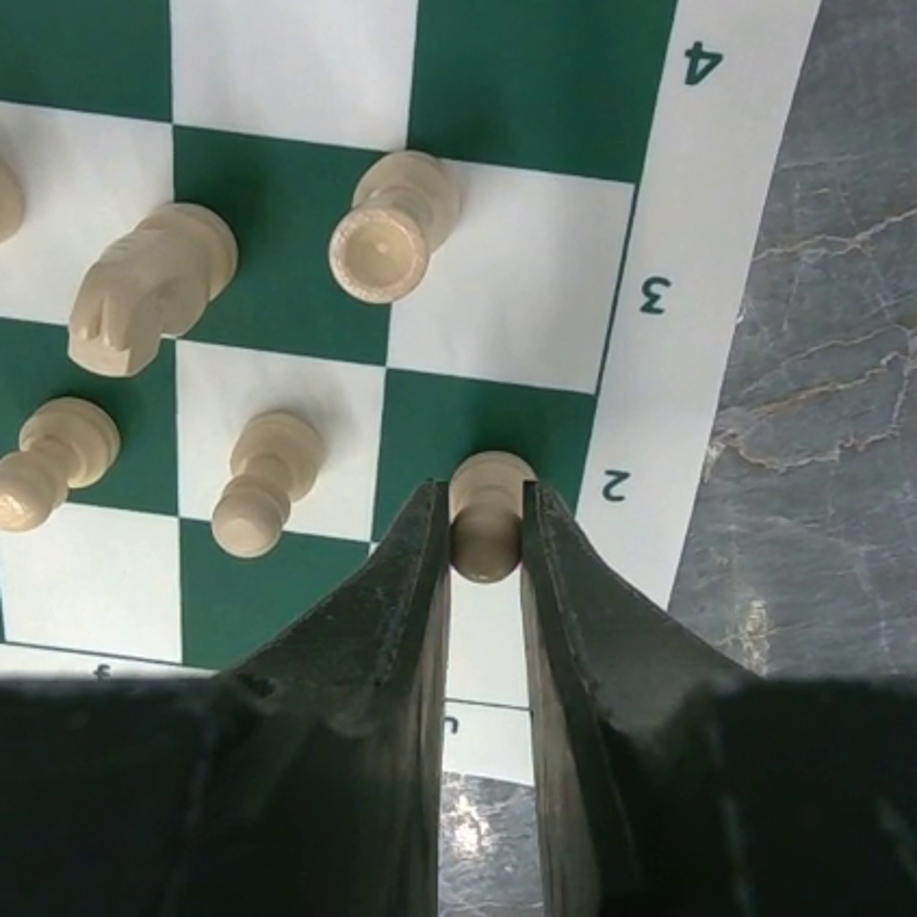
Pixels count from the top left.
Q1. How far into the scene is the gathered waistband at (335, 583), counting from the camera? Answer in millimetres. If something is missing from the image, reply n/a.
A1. n/a

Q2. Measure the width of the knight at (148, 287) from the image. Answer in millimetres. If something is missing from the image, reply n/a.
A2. 16 millimetres

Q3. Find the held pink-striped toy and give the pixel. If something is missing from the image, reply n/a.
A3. n/a

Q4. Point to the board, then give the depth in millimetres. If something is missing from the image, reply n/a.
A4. (540, 29), 138 millimetres

